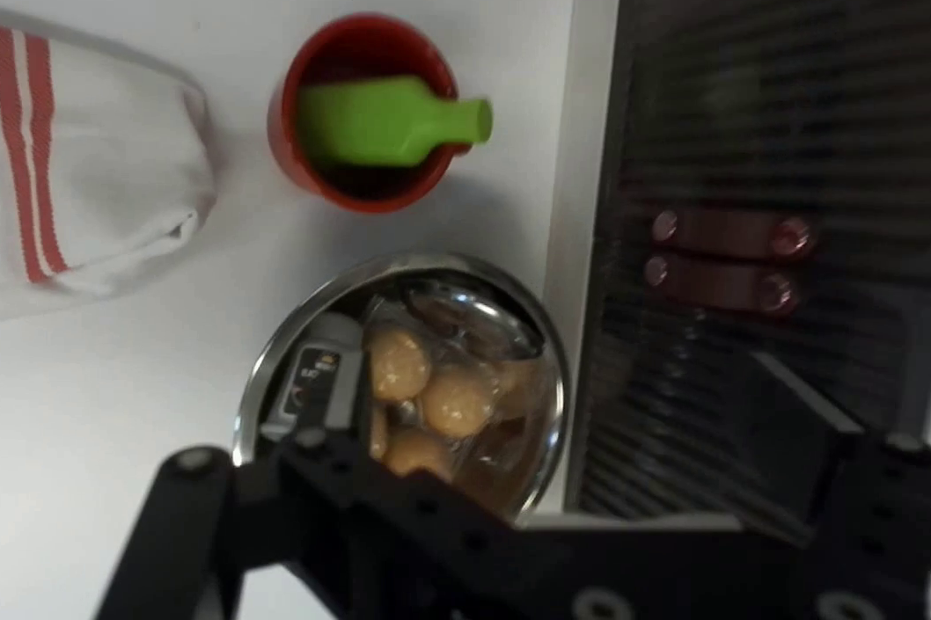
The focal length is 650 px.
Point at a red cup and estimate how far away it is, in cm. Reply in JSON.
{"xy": [366, 47], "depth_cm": 31.3}
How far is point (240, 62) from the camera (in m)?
0.350
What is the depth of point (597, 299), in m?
0.412
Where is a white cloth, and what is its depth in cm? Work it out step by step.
Location: (38, 172)
Edges: (37, 37), (37, 311)
Size in the image = 311 - 37 = 274 px
Real size: about 13.2 cm
Depth = focal length * real size / size in the image = 650 * 13.2 / 274 = 31.3 cm
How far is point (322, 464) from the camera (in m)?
0.109
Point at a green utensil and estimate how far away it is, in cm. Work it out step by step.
Location: (374, 121)
Edges: (392, 77), (398, 165)
Size in the image = sqrt((398 - 392)^2 + (165 - 77)^2) = 88 px
Real size: about 4.2 cm
Depth = focal length * real size / size in the image = 650 * 4.2 / 88 = 31.0 cm
